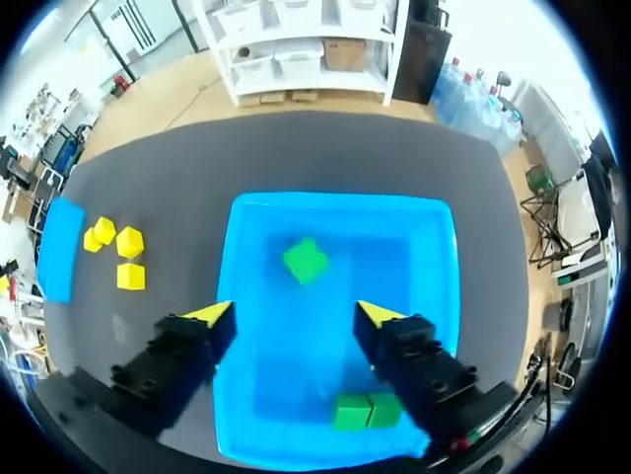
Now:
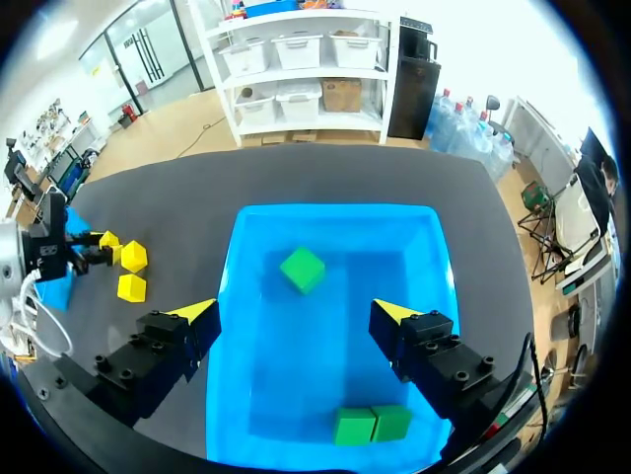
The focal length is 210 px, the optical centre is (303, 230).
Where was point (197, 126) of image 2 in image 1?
[192, 88]
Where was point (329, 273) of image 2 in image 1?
[332, 263]
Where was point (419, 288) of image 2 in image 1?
[423, 283]
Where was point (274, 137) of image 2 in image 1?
[273, 96]
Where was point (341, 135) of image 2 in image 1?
[343, 95]
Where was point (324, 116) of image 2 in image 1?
[326, 75]
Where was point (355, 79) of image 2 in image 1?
[360, 39]
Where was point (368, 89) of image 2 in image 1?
[373, 49]
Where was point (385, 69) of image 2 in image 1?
[391, 31]
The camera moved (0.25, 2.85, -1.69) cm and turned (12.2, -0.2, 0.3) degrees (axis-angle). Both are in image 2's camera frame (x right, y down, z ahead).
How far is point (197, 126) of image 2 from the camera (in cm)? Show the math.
In image 1: (192, 88)
Lens distortion: too large to triangulate
Depth ≈ 177.0 cm
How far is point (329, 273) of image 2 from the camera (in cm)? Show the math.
In image 1: (332, 263)
Lens distortion: small
With the camera's turn undone = (332, 263) rotated by (-12.2, 0.2, -0.3) degrees = (335, 311)
Disparity in y = 311 − 273 = 38 px
Pixels from centre = 311 − 230 = 81 px
Depth = (focal length × move down − pixels from centre × move ahead) / disparity = (210 × 2.85 − 81 × (-1.69)) / 38 = (598.5 − (-136.89)) / 38 = 735.39 / 38 = 19.4 cm
